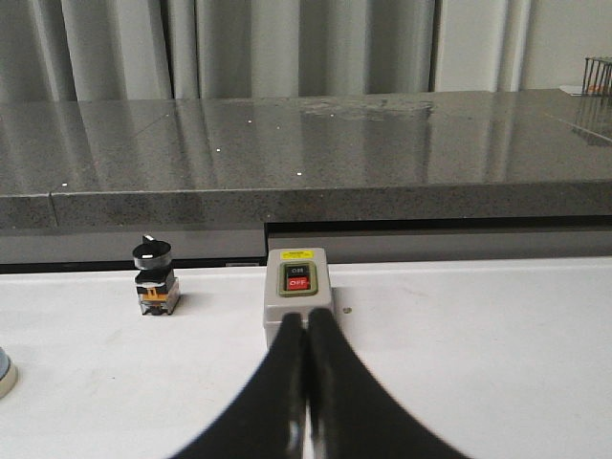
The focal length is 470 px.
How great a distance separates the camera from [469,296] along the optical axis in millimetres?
471

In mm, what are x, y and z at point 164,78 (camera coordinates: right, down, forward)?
(-300, -304, 1031)

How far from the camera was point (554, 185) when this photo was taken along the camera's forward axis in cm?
49.3

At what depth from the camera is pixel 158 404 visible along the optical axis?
1.157 feet

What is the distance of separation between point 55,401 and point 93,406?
0.102 ft

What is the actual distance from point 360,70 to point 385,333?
755 millimetres

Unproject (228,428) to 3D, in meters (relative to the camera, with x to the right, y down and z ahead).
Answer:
(-0.011, 0.030, 0.067)

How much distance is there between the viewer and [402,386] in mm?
362

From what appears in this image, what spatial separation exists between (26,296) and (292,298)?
0.29 m

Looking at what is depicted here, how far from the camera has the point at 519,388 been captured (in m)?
0.36

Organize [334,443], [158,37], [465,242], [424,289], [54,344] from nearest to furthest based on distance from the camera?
[334,443] < [54,344] < [424,289] < [465,242] < [158,37]

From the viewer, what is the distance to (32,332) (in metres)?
0.43

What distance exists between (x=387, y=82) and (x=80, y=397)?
35.88 inches

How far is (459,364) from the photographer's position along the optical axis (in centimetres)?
38.2

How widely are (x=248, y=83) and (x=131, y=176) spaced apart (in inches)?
24.25

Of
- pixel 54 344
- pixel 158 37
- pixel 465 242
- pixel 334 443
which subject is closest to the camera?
pixel 334 443

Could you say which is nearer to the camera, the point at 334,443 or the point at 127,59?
the point at 334,443

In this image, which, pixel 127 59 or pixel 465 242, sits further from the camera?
pixel 127 59

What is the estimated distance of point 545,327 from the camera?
1.396 ft

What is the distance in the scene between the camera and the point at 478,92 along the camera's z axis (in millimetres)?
1043

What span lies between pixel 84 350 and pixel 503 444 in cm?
33.7

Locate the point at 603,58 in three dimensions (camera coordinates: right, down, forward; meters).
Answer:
(0.633, -0.336, 0.999)

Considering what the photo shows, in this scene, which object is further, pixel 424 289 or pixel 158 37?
pixel 158 37
